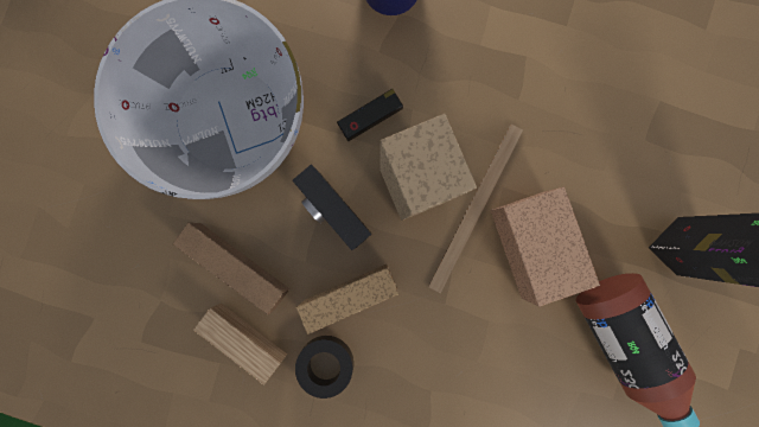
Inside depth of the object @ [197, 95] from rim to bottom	0.08 m
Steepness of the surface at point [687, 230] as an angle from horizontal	90 deg
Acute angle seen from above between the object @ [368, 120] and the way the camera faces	62 deg
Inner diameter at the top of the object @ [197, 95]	0.17 m
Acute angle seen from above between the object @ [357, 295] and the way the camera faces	69 deg
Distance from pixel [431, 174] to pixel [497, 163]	0.17 m
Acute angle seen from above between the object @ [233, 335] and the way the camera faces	50 deg
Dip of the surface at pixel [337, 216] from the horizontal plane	0 deg
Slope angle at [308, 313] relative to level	0 deg
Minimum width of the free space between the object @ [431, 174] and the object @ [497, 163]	0.02 m
